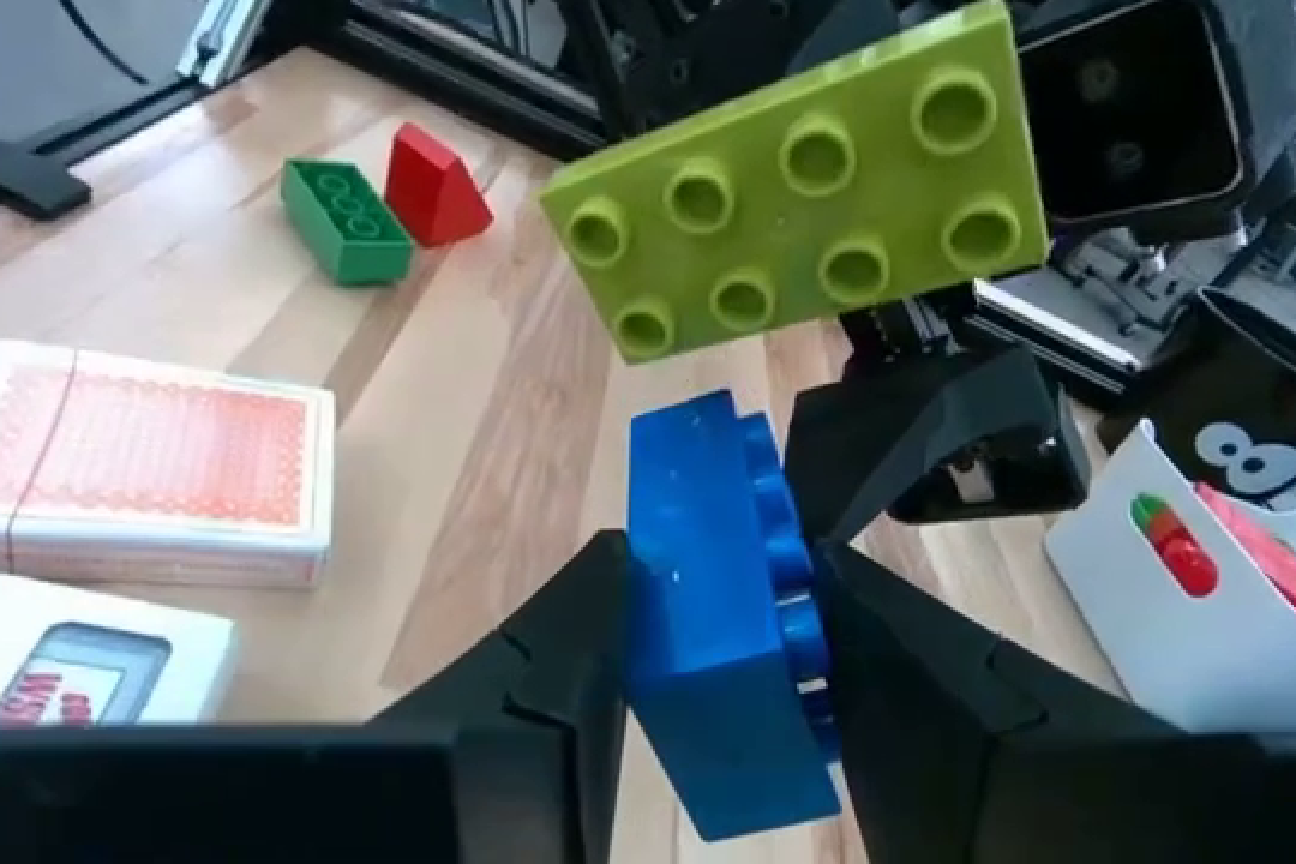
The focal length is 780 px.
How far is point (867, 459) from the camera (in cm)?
15.8
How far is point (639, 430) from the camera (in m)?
0.14
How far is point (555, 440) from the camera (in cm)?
31.3
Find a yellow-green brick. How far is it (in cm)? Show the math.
Location: (829, 195)
Edges: (594, 296), (1024, 126)
Size in pixels = √((1024 - 594)² + (296 - 126)²) = 462 px
True size ≈ 5.7 cm
Depth = focal length × true size / size in pixels = 780 × 5.7 / 462 = 9.6 cm
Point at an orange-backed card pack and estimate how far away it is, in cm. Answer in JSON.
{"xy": [118, 469], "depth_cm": 20.1}
